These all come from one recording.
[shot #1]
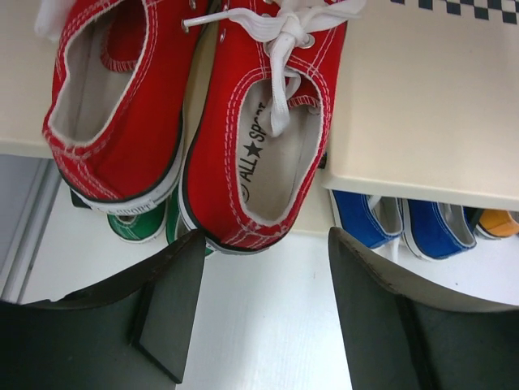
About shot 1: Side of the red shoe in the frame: left.
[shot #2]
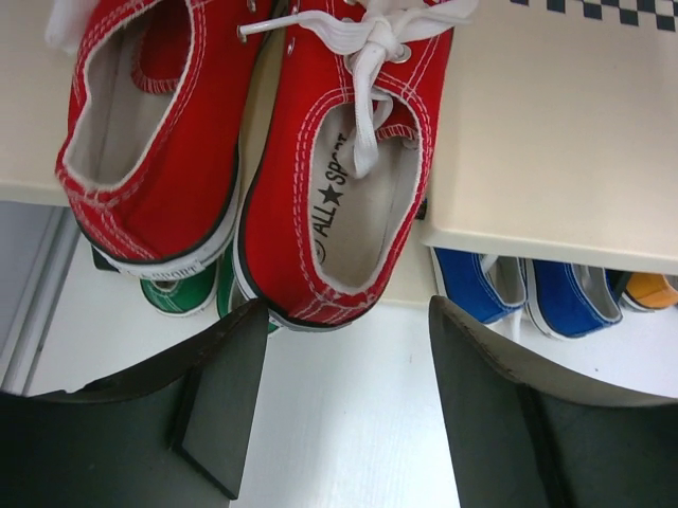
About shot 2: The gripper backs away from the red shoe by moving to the right.
